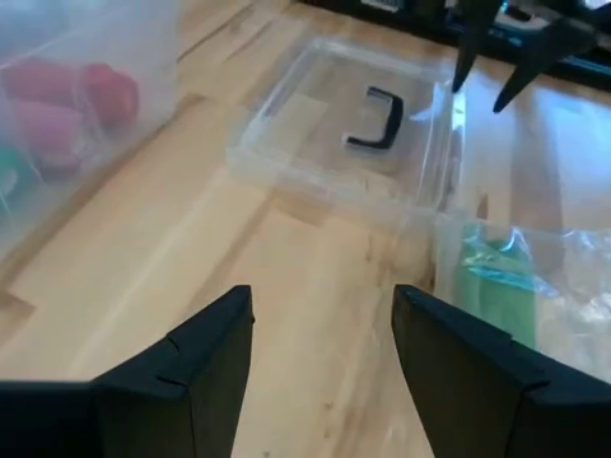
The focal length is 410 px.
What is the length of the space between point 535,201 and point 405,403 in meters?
0.230

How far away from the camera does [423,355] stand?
0.087m

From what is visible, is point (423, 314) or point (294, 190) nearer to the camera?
point (423, 314)

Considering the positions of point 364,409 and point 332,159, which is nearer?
point 364,409

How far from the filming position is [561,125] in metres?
0.464

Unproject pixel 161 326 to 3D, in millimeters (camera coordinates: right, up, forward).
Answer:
(-87, -58, 240)

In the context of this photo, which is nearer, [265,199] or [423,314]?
[423,314]

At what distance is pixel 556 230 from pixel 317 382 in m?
0.244

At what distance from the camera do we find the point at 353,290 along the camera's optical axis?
0.918 feet

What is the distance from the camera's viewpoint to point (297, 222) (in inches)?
12.22

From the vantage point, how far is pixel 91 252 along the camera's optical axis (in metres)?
0.263

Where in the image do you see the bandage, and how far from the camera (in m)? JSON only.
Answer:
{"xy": [489, 291], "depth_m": 0.250}

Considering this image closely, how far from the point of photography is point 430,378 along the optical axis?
84mm

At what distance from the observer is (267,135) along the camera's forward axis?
37.3cm

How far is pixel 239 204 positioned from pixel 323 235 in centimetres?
6.8

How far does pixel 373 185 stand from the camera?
1.152 ft

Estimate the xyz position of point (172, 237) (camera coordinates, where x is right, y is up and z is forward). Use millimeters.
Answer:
(-94, -6, 283)

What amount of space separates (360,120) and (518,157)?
0.511 ft
